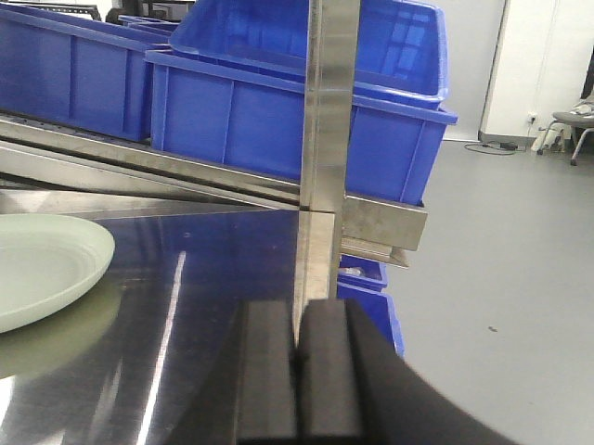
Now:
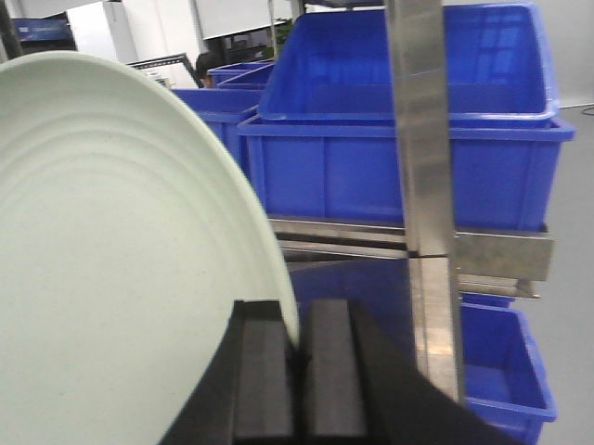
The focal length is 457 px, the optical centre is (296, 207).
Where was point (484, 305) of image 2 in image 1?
[358, 288]
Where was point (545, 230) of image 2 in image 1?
[421, 205]
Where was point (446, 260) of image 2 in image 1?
[334, 216]
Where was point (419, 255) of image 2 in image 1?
[310, 209]
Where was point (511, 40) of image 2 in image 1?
[418, 39]
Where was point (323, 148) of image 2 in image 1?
[232, 92]
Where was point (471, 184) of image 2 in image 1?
[365, 152]
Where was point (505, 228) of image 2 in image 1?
[388, 199]
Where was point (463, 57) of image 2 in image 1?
[375, 45]
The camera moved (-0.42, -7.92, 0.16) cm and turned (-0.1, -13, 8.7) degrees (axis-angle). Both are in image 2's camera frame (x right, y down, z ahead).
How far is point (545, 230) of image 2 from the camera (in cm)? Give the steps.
Same point in image 1: (421, 205)
Lens distortion: small
Corrected for the turn = (421, 205) rotated by (0.1, 13, -8.7) degrees = (540, 175)
Shift in y = 175 - 230 = -55 px
Pixels from centre = 175 - 207 = -32 px
Depth = (focal length * move down - pixels from centre * move ahead) / shift = (457 * (-7.92) - (-32) * 0.16) / (-55) = (-3619.44 - (-5.12)) / (-55) = -3614.32 / (-55) = 65.7 cm
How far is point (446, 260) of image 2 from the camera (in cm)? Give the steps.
Same point in image 1: (334, 216)
Lens distortion: small
Corrected for the turn = (334, 216) rotated by (0.1, 13, -8.7) degrees = (443, 201)
Shift in y = 201 - 260 = -59 px
Pixels from centre = 201 - 207 = -6 px
Depth = (focal length * move down - pixels from centre * move ahead) / shift = (457 * (-7.92) - (-6) * 0.16) / (-59) = (-3619.44 - (-0.96)) / (-59) = -3618.48 / (-59) = 61.3 cm
